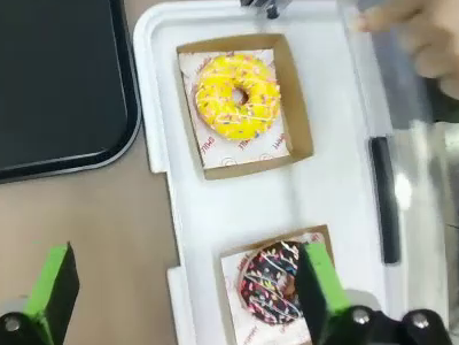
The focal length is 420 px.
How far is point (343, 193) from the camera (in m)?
0.459
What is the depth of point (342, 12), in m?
0.294
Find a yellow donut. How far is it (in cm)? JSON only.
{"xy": [242, 120], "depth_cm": 40.8}
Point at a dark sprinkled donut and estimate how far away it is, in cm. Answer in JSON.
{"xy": [267, 292], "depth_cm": 38.3}
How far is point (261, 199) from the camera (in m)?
0.436
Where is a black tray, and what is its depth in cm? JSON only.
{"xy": [17, 86], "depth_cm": 41.3}
